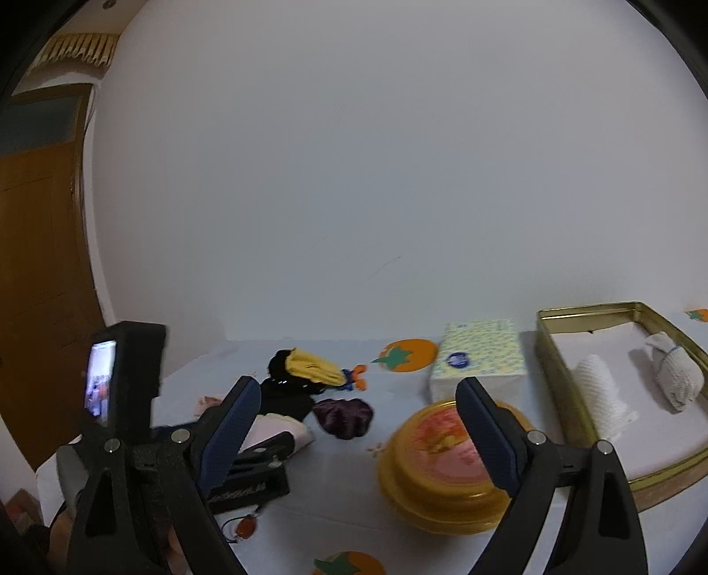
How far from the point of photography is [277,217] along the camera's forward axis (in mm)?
451

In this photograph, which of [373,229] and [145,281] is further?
[145,281]

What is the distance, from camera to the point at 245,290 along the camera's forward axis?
20.78 inches

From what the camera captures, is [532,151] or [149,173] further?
[149,173]

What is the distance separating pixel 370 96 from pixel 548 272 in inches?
15.15

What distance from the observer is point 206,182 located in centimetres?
47.2

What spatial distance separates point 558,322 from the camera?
28.7cm

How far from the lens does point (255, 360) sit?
0.50 m

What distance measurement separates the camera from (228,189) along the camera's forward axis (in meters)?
0.46

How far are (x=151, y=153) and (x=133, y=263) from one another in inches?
13.86

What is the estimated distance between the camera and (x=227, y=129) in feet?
1.38

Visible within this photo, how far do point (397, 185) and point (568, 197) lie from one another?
0.27 meters

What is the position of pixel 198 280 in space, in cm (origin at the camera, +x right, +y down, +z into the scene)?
(-36.8, -5.3, 56.3)

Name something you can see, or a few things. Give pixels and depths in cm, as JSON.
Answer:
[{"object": "gold rectangular tin", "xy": [571, 398], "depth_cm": 17.2}]

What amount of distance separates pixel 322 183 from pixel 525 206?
31.5 centimetres

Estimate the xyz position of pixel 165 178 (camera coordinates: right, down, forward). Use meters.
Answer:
(-0.472, -0.310, 0.502)

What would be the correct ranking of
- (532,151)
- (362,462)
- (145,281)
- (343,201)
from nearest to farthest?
(362,462) < (532,151) < (343,201) < (145,281)

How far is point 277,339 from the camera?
0.55m
